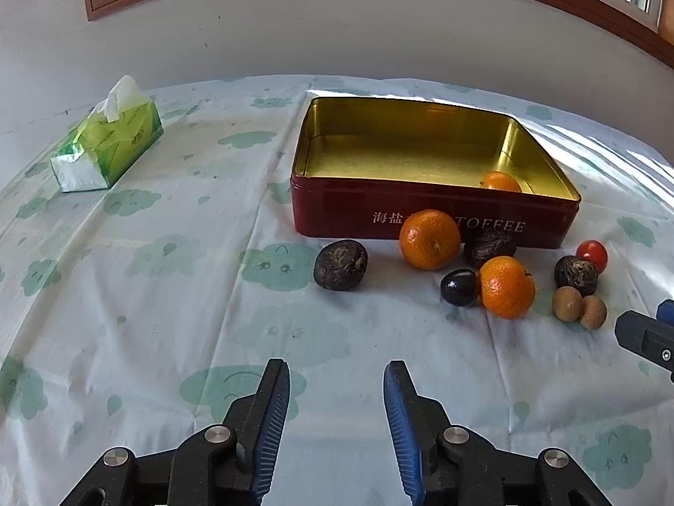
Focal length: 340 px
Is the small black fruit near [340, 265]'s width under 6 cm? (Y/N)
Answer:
Y.
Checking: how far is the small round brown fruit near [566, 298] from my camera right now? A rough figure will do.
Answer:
The estimated depth of the small round brown fruit near [566, 298] from the camera is 20 cm.
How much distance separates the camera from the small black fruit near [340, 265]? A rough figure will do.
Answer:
In camera coordinates, the small black fruit near [340, 265] has a depth of 21 cm.
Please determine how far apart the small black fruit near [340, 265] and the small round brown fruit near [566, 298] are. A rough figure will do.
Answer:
The segment joining the small black fruit near [340, 265] and the small round brown fruit near [566, 298] has a length of 16 cm.
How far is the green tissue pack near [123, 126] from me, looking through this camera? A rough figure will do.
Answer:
The estimated depth of the green tissue pack near [123, 126] from the camera is 32 cm.
